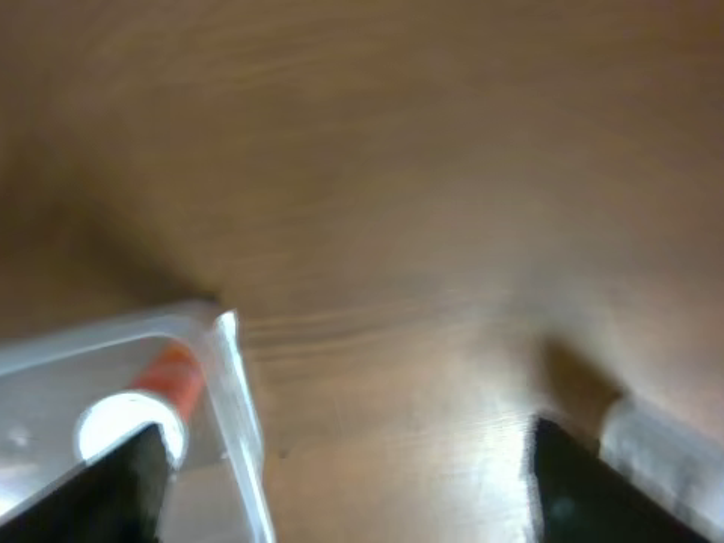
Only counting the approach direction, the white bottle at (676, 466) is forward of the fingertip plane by 13 centimeters.
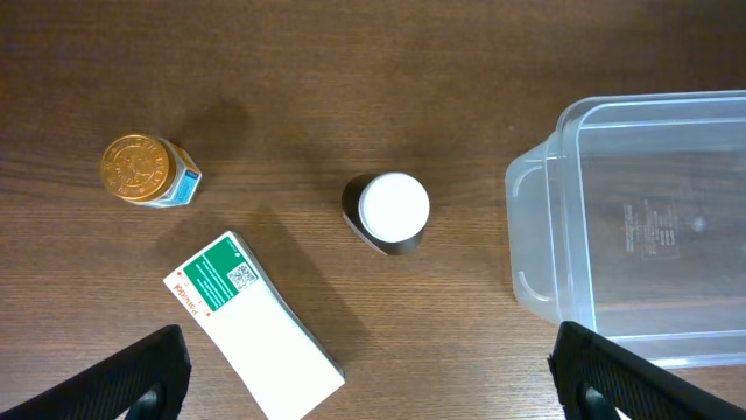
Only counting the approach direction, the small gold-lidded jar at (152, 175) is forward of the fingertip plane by 13 centimeters.
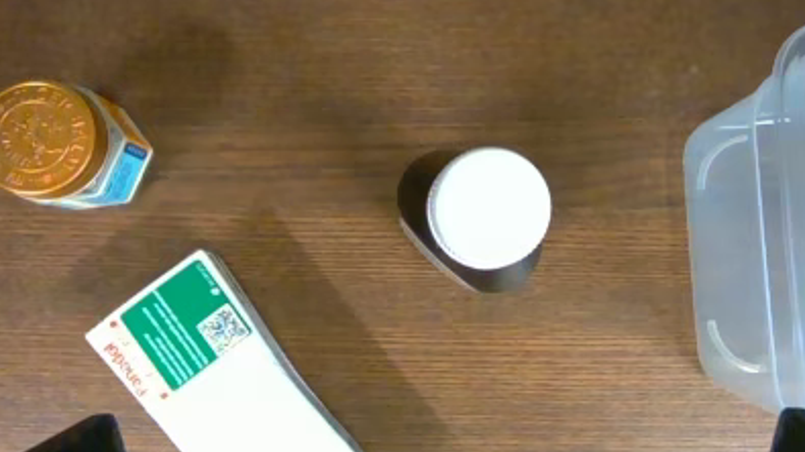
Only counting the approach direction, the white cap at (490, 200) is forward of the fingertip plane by 7 centimeters.
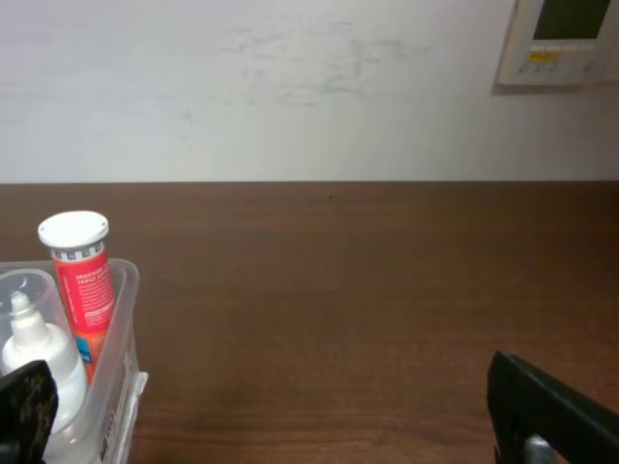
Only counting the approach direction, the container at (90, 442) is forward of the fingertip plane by 5 centimeters.
